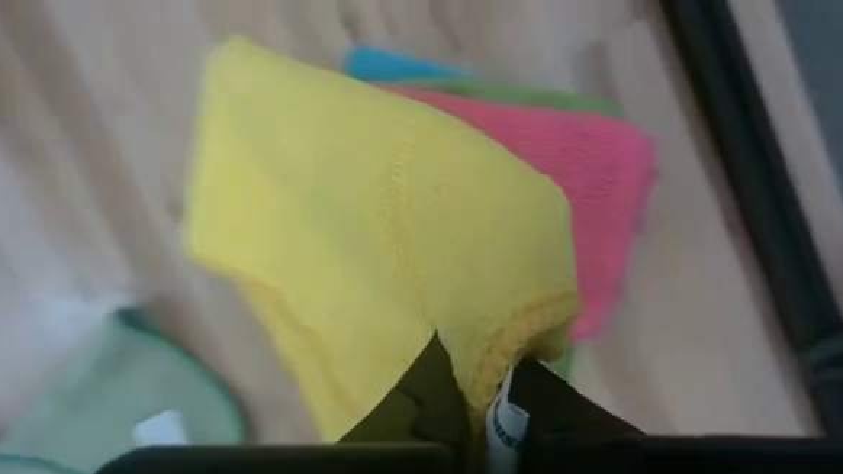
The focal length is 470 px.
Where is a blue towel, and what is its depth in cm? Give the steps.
Pixel: (375, 64)
Endpoints: (345, 60), (451, 78)
Apparent span = √((451 - 345)² + (78 - 60)²) = 108 px
Physical span ≈ 5.7 cm
Depth = focal length × physical span / apparent span = 470 × 5.7 / 108 = 24.8 cm
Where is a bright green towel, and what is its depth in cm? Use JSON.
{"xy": [132, 379], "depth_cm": 31.9}
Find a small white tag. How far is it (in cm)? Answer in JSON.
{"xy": [158, 432], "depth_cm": 32.6}
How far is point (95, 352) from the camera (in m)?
0.327
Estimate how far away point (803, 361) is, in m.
0.246
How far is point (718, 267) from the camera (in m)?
0.250
